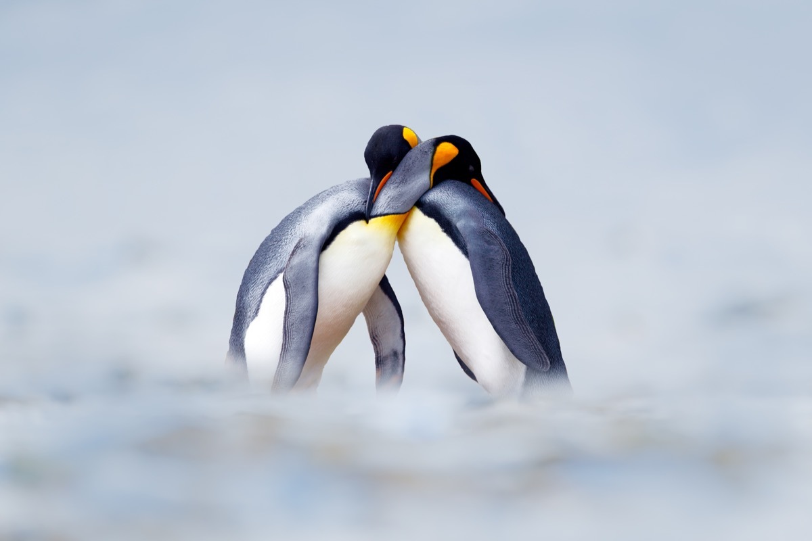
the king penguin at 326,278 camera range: 2.91 m
